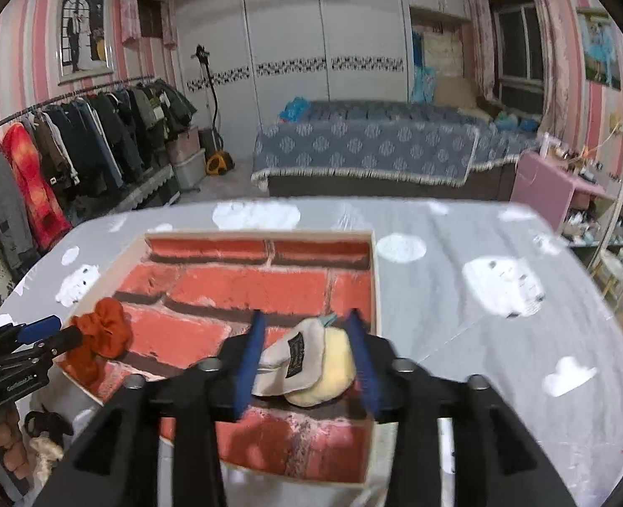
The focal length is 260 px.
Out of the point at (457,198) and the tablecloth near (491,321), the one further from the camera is the point at (457,198).
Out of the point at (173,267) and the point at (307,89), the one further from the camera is the point at (307,89).
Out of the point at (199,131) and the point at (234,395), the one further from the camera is the point at (199,131).
